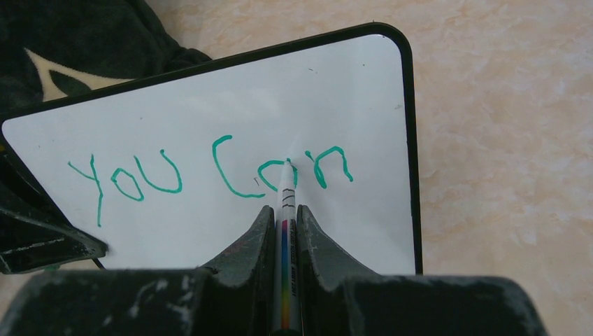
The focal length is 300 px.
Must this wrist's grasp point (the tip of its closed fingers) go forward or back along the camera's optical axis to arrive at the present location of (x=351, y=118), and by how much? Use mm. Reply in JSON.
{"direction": "forward", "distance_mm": 33}

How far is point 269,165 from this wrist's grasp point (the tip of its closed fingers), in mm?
64

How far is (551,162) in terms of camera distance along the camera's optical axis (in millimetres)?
303

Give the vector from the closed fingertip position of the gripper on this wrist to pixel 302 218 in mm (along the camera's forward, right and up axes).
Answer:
(-29, 6, 2)

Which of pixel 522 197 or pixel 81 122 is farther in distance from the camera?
pixel 522 197

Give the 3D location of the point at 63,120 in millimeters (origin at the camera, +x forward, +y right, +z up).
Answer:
(211, -165, 35)

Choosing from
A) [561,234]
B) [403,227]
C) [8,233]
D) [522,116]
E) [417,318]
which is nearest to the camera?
[417,318]

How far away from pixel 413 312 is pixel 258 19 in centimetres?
51.3

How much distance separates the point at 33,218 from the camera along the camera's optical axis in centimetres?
25.2

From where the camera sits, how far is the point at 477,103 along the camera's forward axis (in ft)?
1.126

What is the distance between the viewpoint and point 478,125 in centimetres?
33.3

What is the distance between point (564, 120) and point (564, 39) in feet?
0.370

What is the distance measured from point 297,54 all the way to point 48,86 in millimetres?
364

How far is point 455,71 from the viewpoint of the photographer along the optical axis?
0.365 metres

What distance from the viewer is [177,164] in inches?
8.54

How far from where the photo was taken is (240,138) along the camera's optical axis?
199 mm

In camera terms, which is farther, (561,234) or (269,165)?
(561,234)

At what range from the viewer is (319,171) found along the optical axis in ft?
0.670

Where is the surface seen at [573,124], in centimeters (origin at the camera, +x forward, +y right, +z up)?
(31.2, 28.9, 4.7)

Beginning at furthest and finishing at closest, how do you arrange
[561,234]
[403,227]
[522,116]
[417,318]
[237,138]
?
[522,116] > [561,234] > [403,227] > [237,138] > [417,318]

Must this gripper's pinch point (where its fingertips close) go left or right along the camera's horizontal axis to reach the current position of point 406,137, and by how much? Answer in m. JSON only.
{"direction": "right", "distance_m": 0.070}

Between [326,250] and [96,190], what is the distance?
22.9cm

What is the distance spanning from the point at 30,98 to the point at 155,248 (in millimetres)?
274

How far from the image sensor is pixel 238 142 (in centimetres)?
20.1

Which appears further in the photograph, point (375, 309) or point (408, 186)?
point (408, 186)

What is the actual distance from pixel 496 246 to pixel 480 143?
0.109 metres

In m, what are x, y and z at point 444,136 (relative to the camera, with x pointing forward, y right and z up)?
(0.336, 0.165, 0.037)
